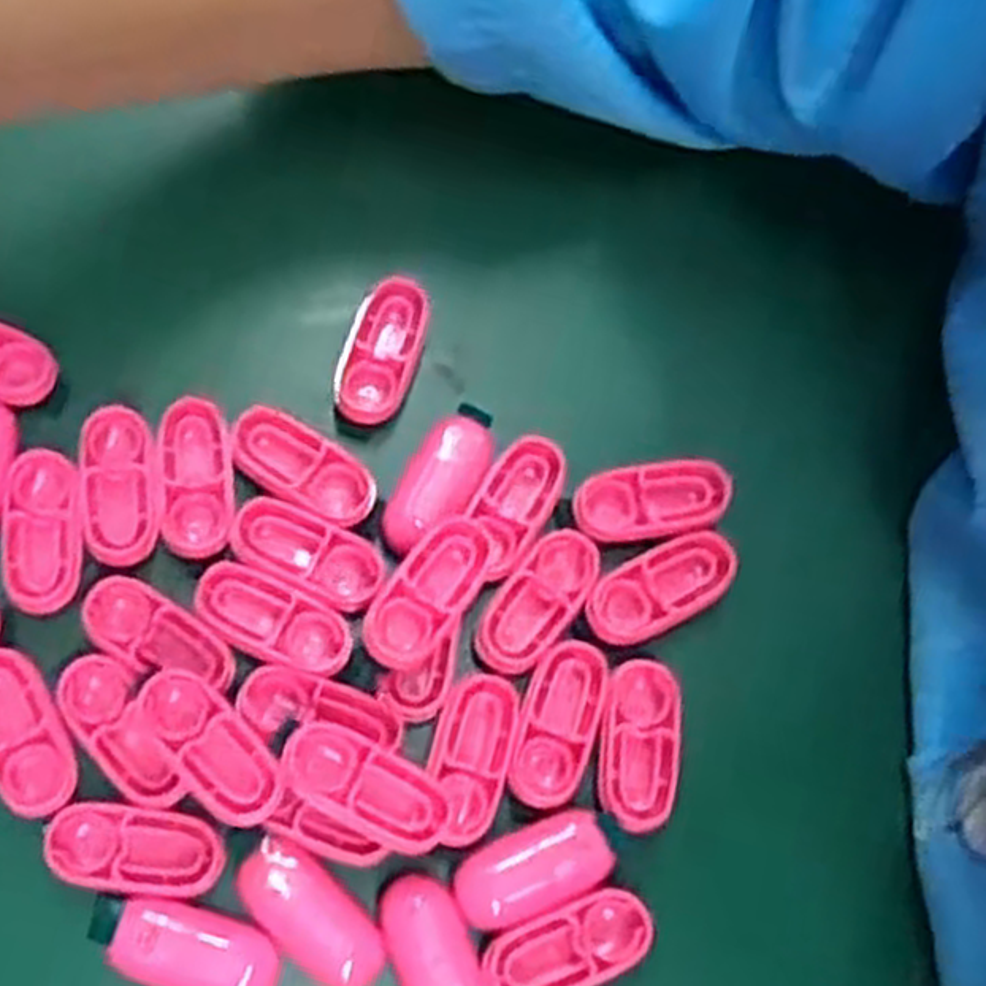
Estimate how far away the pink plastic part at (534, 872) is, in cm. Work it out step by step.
Endpoints: (456, 903), (609, 838)
True span ≈ 3.3 cm
Span in pixels = √((609 − 456)² + (903 − 838)²) = 166 px
Focal length ≈ 1220 px
Depth = focal length × true span ÷ span in pixels = 1220 × 3.3 ÷ 166 = 24.3 cm
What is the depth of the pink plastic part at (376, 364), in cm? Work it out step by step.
Endpoints: (407, 277), (356, 431)
True span ≈ 3.7 cm
Span in pixels = √((407 − 356)² + (431 − 277)²) = 162 px
Depth = focal length × true span ÷ span in pixels = 1220 × 3.7 ÷ 162 = 27.9 cm
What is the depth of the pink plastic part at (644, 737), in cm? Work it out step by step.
Endpoints: (647, 658), (634, 836)
True span ≈ 3.7 cm
Span in pixels = √((647 − 634)² + (836 − 658)²) = 178 px
Depth = focal length × true span ÷ span in pixels = 1220 × 3.7 ÷ 178 = 25.4 cm
